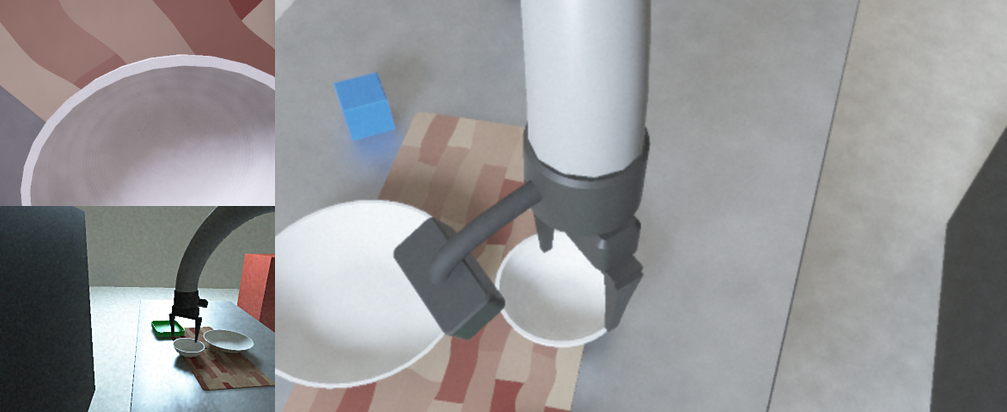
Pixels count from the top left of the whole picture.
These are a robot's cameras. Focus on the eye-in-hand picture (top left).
Seen from the camera, the spot at pixel (x=17, y=4) lies at a depth of 14 centimetres.
Comparing the spot at pixel (x=240, y=120) and the spot at pixel (x=64, y=111), the smaller distance from the camera belongs to the spot at pixel (x=64, y=111).
In terms of distance to the camera, between the spot at pixel (x=215, y=136) and the spot at pixel (x=47, y=146) the larger belongs to the spot at pixel (x=215, y=136).
